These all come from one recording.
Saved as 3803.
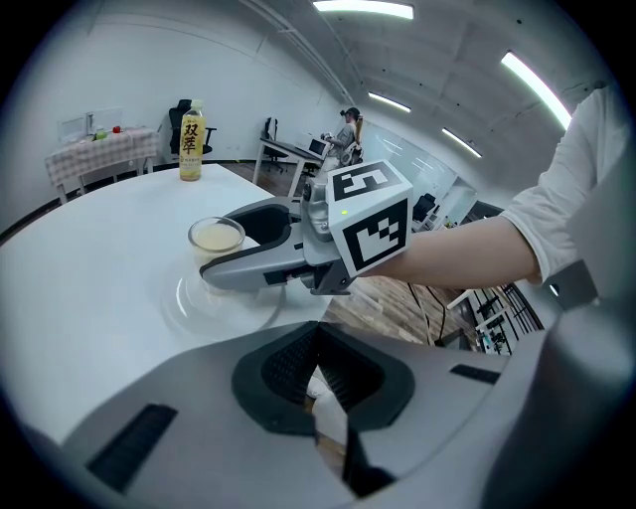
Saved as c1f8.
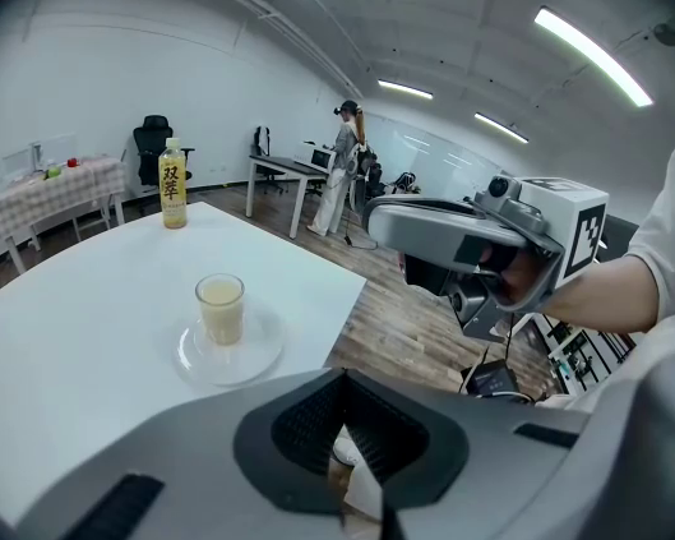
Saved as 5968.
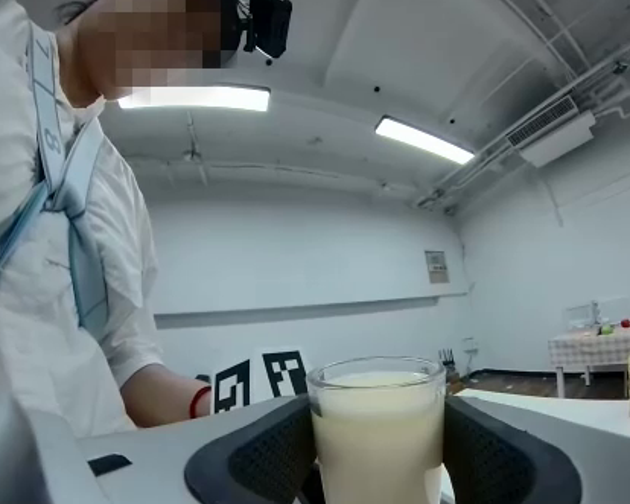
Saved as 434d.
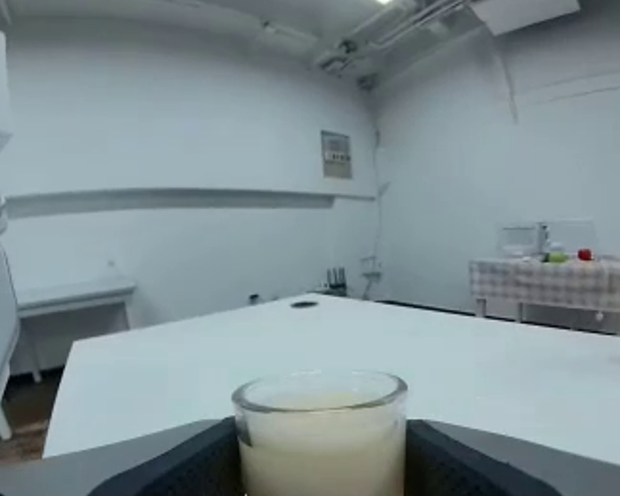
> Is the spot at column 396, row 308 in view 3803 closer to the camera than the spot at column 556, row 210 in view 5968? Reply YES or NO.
YES
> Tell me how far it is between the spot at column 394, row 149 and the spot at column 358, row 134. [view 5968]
21.8 inches
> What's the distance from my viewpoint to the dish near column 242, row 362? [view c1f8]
8.3 inches
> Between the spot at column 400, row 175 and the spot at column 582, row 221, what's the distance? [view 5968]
98.7 inches
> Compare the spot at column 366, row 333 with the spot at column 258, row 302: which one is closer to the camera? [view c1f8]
The spot at column 258, row 302
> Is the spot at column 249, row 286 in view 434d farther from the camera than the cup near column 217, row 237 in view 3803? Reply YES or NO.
YES
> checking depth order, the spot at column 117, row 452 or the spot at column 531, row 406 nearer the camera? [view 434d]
The spot at column 117, row 452
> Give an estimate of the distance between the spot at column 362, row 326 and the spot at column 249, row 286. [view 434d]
94.3 inches
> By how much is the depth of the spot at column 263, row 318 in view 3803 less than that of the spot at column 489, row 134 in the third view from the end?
117.6 inches
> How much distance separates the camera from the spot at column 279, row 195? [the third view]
118.8 inches
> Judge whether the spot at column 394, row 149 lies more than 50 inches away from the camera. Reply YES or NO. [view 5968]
YES
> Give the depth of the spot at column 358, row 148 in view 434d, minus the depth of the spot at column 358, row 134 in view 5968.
38.2 inches
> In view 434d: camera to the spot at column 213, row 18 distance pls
87.3 inches
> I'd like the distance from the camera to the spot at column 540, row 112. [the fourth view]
81.7 inches
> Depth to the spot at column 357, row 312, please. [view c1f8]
56.3 inches
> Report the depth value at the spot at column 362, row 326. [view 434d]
18.9 inches
